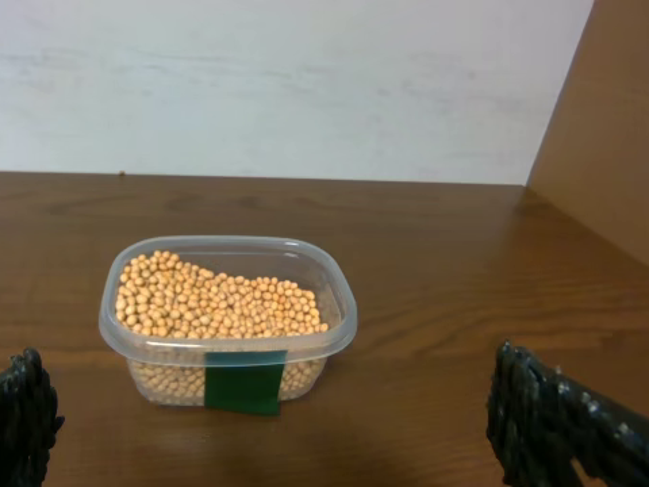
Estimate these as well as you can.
In this image, the green label sits on the gripper's left.
Looking down the gripper's axis, the fingertips are behind the green label by 13.3 centimeters.
